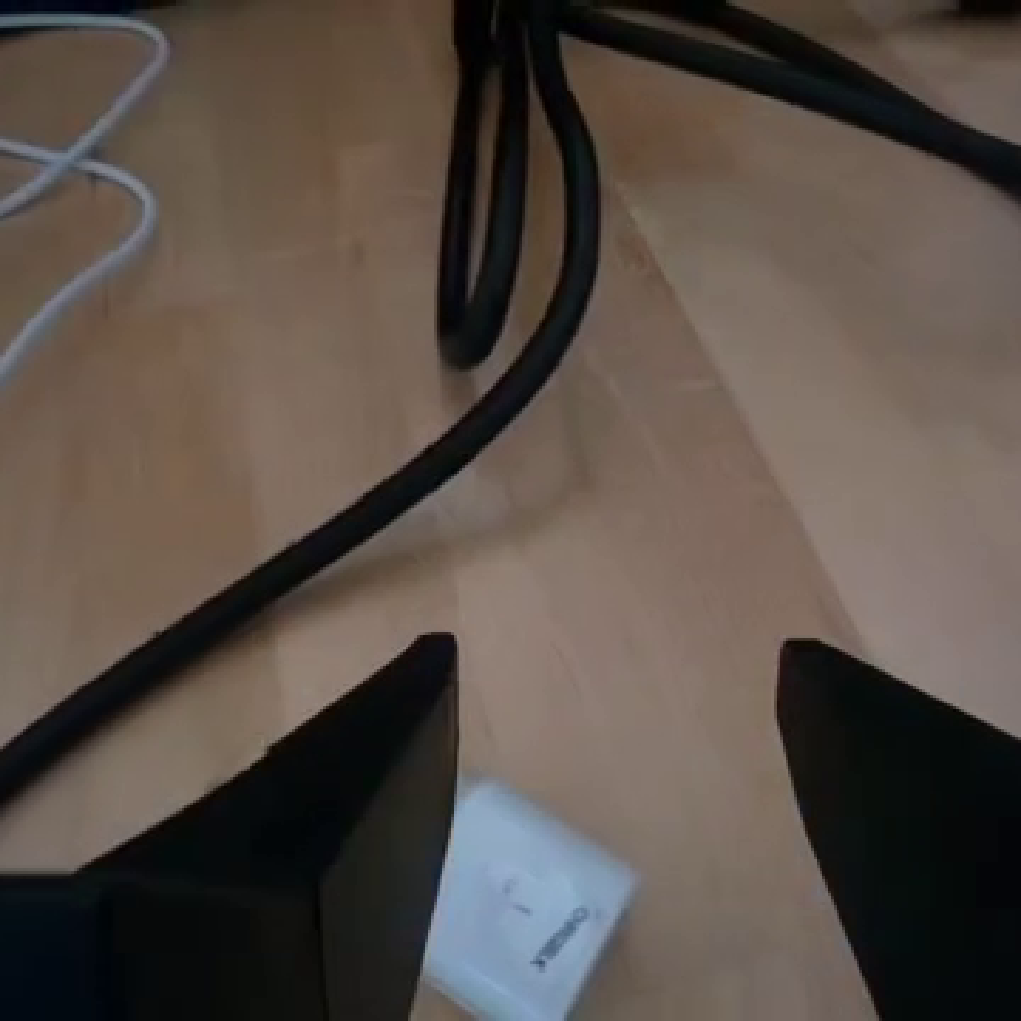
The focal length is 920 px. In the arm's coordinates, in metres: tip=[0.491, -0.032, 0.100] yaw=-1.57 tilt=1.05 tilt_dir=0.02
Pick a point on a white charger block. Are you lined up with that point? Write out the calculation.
White charger block: pixel (528, 906)
Spot straight below the gripper: (607, 855)
Error right in the picture ≈ -0.013 m
Error up in the picture ≈ -0.008 m
Picture right, in the arm's axes = (cos(yaw), sin(yaw)) = (cos(-1.57), sin(-1.57)) = (0.001, -1.000)
Picture up, in the arm's axes = (-sin(yaw), cos(yaw)) = (1.000, 0.001)
Move = error right · picture right + error up · picture up = -0.013 · (0.001, -1.000) + (-0.008) · (1.000, 0.001) = (-0.008, 0.013) m
New position = tip + move = (0.491, -0.032) + (-0.008, 0.013) = (0.483, -0.019) m
Length of the move = √((-0.008)² + 0.013²) = 0.015 m
Lined up (within 0.02 m)? 0.015 < 0.02, so yes
